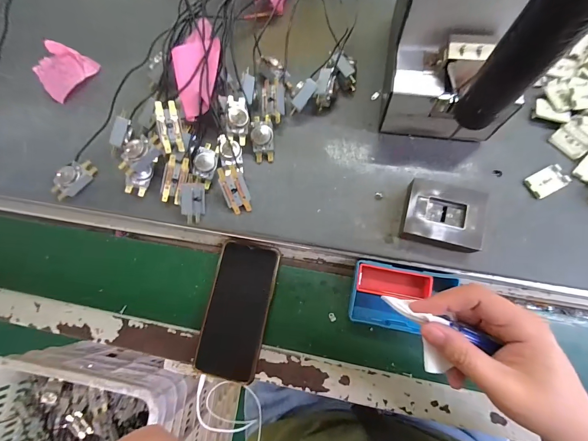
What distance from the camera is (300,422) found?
1.367ft

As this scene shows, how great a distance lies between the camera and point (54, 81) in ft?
1.447

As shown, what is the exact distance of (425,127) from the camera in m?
0.335

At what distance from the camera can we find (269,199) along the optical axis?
0.374 metres

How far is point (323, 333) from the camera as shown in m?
0.358

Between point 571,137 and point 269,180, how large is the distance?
0.356m

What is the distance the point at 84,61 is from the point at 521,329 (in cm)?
62.4

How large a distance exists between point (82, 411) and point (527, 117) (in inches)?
33.09

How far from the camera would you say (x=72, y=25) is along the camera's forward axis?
0.529m

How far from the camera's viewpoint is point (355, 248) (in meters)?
0.353

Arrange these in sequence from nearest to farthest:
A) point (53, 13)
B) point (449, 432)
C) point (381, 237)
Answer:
1. point (381, 237)
2. point (449, 432)
3. point (53, 13)

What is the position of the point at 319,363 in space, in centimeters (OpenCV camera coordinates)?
(3.0, 17.1, 35.1)

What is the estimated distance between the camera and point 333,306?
36.4cm

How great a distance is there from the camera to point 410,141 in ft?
1.217

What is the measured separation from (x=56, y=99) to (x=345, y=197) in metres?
0.446

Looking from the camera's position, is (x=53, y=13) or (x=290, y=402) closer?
(x=290, y=402)

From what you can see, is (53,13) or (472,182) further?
(53,13)

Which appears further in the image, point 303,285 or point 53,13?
point 53,13

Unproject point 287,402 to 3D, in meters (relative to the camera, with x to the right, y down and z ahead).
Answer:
(-0.009, 0.275, 0.443)

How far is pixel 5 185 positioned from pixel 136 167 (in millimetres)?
274

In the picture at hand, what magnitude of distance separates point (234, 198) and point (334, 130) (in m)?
0.159

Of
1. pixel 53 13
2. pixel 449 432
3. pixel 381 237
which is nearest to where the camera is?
pixel 381 237

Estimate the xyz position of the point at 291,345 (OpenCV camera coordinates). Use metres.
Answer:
(-0.003, 0.153, 0.359)
